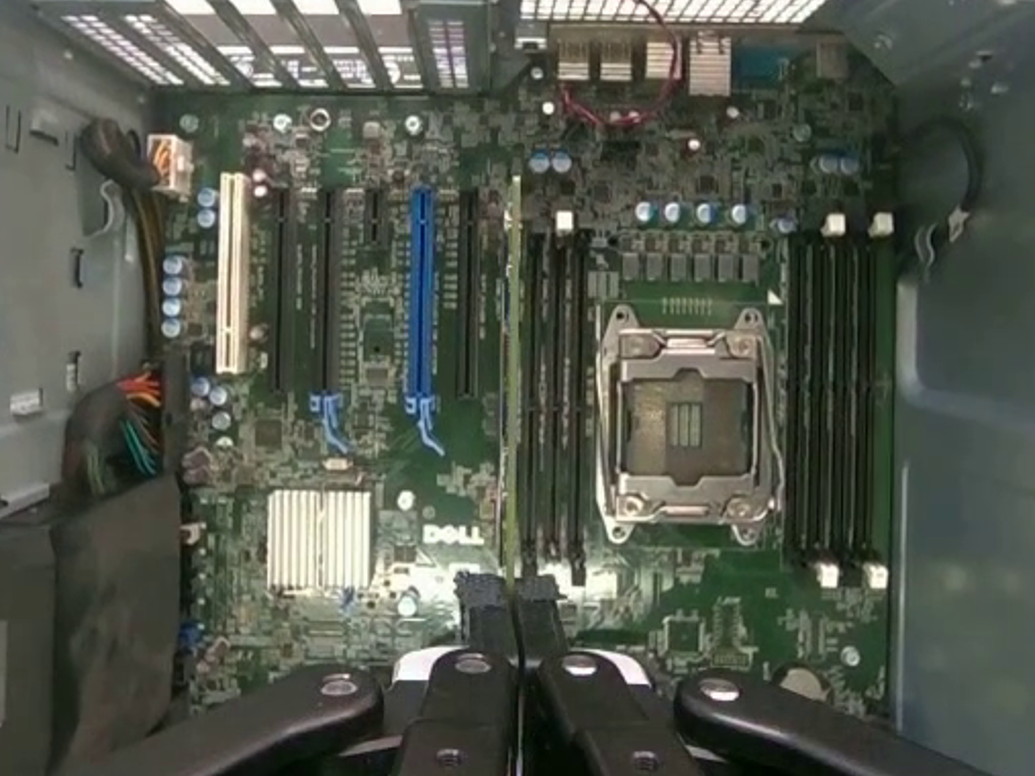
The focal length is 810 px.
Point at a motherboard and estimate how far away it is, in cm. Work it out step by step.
Location: (635, 272)
Endpoints: (193, 386), (891, 379)
Size in pixels = sqrt((891 - 193)^2 + (386 - 379)^2) = 698 px
True size: about 30.3 cm
Depth = focal length * true size / size in pixels = 810 * 30.3 / 698 = 35.2 cm
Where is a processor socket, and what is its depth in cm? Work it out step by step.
Location: (684, 395)
Endpoints: (687, 329), (687, 521)
Size in pixels = 521 - 329 = 192 px
True size: about 8.2 cm
Depth = focal length * true size / size in pixels = 810 * 8.2 / 192 = 34.6 cm
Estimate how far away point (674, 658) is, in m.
0.35
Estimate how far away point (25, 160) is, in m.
0.26
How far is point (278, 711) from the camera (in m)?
0.09
